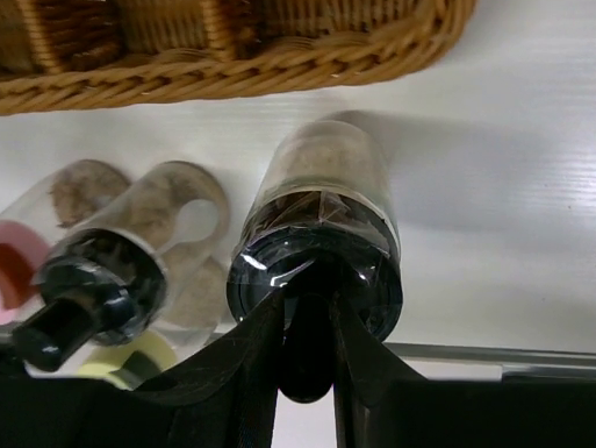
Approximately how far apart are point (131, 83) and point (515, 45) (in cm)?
18.6

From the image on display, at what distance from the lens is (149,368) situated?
0.254m

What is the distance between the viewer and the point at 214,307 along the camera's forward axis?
325 millimetres

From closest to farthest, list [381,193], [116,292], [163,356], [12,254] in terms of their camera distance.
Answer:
[381,193] → [116,292] → [12,254] → [163,356]

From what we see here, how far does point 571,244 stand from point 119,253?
251 mm

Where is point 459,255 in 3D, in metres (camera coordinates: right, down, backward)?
(0.102, 0.020, -0.282)

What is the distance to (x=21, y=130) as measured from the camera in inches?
12.35

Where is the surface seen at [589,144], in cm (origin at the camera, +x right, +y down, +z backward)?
(15.6, -4.2, -23.5)

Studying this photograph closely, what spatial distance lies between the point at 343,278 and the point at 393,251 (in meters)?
0.021

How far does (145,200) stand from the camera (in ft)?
0.842

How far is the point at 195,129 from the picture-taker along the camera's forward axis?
28.4cm

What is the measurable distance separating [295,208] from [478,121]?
13.9 centimetres

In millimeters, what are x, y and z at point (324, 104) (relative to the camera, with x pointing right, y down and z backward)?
(15, -67, -259)

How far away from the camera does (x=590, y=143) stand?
23.4cm

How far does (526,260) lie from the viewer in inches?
10.75

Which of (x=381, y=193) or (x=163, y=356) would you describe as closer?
(x=381, y=193)

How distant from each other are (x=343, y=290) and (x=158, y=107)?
0.188 metres

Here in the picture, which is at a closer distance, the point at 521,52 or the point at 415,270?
the point at 521,52

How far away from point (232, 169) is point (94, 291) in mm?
116

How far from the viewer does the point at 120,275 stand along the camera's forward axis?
0.688 feet

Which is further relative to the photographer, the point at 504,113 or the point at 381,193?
the point at 504,113

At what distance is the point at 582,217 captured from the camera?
253 millimetres

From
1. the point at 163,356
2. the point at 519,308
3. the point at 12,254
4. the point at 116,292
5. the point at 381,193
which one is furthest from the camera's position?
the point at 519,308
